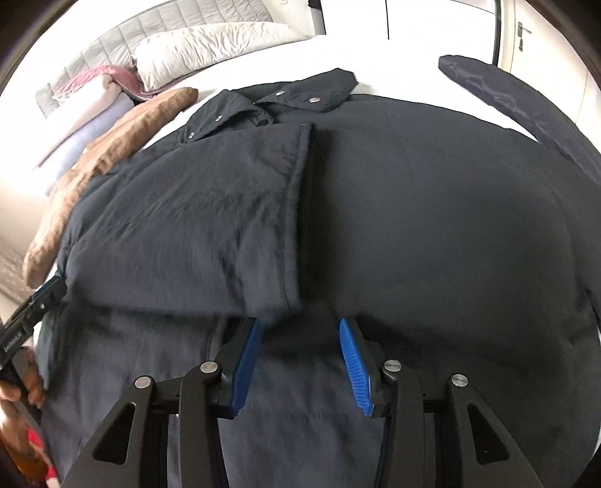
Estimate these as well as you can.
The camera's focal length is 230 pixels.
how far away is the dark jacket at (x=413, y=225) from the camera in this shot
Measure in cm. Digits only.
13.9
how far away is the point at (x=428, y=263) from the camera in this shot
Measure in cm. Digits only.
12.5
how far away is the point at (x=173, y=323) from the camera in this shot
Measure in cm. Digits only.
14.1
how far away is the point at (x=349, y=223) from the camera in this shot
Measure in cm. Digits only.
14.8
how far away is the point at (x=254, y=353) from the camera in this shot
Measure in cm. Digits only.
9.5
how far away is the point at (x=256, y=313) from the camera in this shot
Measure in cm. Digits only.
12.6
Work out whether the point at (x=279, y=297) or the point at (x=230, y=232) is the more distant one.
point at (x=230, y=232)
